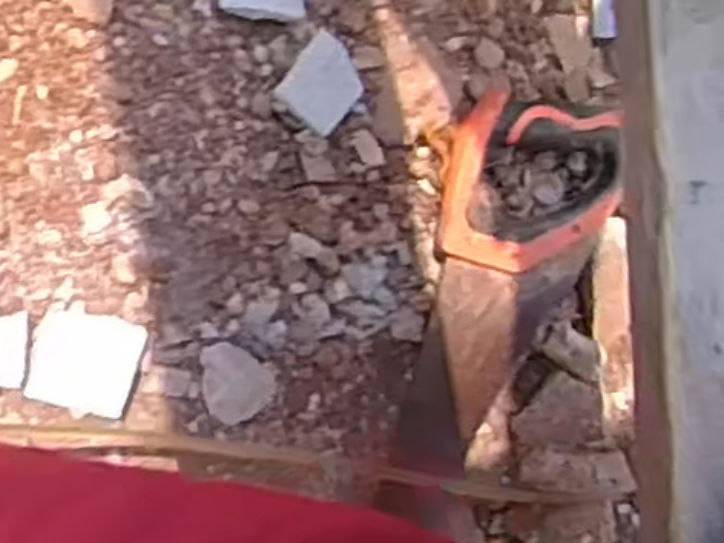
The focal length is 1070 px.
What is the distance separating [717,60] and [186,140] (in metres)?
0.399

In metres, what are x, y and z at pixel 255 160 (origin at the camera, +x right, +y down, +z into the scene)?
(-0.079, -0.081, 0.780)

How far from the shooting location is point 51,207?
777 millimetres

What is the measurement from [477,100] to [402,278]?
0.146 metres

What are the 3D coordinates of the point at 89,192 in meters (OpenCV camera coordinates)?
(-0.198, -0.057, 0.772)

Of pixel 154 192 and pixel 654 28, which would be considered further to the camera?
pixel 154 192

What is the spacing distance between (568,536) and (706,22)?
48.6 centimetres

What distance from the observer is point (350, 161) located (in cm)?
78.8

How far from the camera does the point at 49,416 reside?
0.807 m

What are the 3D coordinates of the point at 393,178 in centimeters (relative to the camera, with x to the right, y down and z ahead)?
(2.3, -6.9, 80.1)

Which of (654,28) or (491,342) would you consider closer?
(654,28)

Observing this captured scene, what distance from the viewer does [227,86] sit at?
2.493 feet

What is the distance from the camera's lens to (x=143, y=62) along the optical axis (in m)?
0.743

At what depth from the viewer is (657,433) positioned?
517mm

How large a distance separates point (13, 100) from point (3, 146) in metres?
0.034

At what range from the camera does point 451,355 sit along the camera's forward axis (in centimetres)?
81.0

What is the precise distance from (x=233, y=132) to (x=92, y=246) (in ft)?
0.440

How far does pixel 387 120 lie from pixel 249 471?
292 mm

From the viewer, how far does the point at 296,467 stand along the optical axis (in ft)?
2.752

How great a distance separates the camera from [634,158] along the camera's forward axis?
508mm
